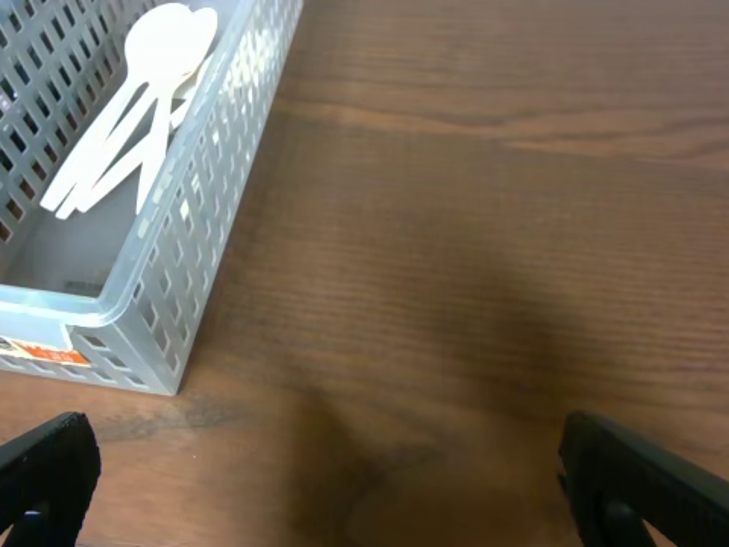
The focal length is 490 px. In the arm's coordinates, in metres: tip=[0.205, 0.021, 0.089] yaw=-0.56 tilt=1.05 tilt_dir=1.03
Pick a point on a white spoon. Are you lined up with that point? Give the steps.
White spoon: at (146, 37)
Spot straight below the gripper: (325, 530)
Error right in the image ≈ -0.116 m
Error up in the image ≈ 0.275 m
Image right, in the arm's axes = (cos(yaw), sin(yaw)) = (cos(-0.56), sin(-0.56)) = (0.847, -0.531)
Image up, in the arm's axes = (-sin(yaw), cos(yaw)) = (0.531, 0.847)
Move = error right * image right + error up * image up = -0.116 * (0.847, -0.531) + 0.275 * (0.531, 0.847) = (0.048, 0.295) m
Goal = tip + move = (0.205, 0.021) + (0.048, 0.295) = (0.253, 0.316) m
Distance to move = sqrt(0.048^2 + 0.295^2) = 0.299 m
Lined up (within 0.02 m)? 0.299 >= 0.02, so no
